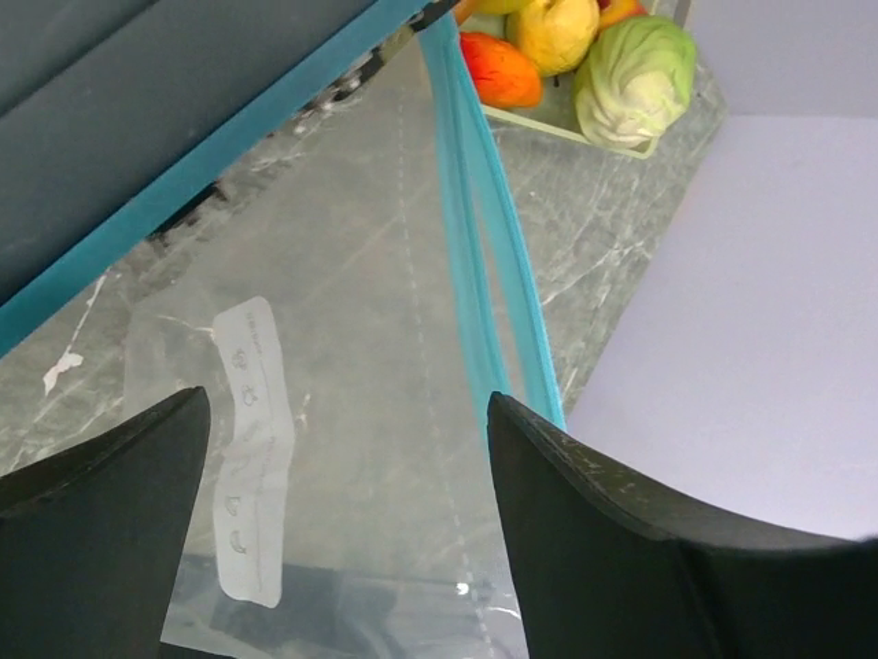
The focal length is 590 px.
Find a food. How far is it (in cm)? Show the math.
Position in the image: (637, 72)
Edges: (574, 82), (692, 82)
Size in pixels = 692 - 574 = 118 px
Physical size: about 8.5 cm
Distance = focal length * physical size / size in pixels = 590 * 8.5 / 118 = 42.5 cm
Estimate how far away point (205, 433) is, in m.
0.146
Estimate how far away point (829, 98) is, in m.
0.662
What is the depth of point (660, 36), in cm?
43.1
